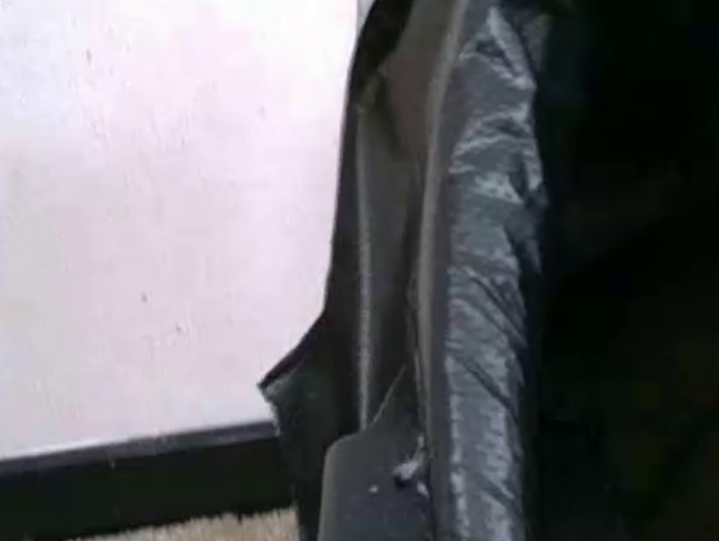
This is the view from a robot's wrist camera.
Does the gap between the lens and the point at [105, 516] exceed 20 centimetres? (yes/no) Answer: Yes.
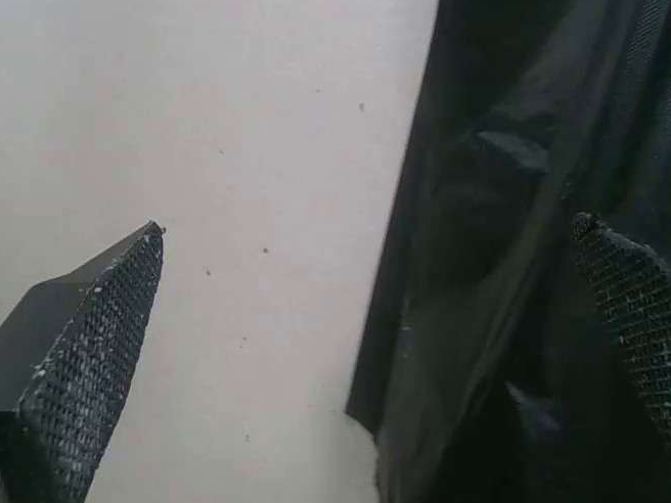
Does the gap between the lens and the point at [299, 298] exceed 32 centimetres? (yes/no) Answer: Yes.
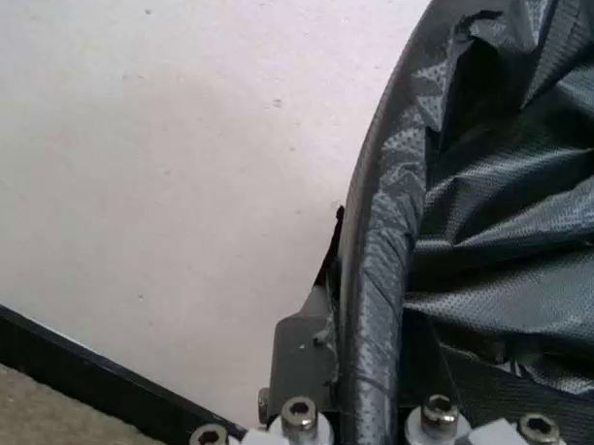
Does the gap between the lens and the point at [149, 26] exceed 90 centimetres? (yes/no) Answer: No.
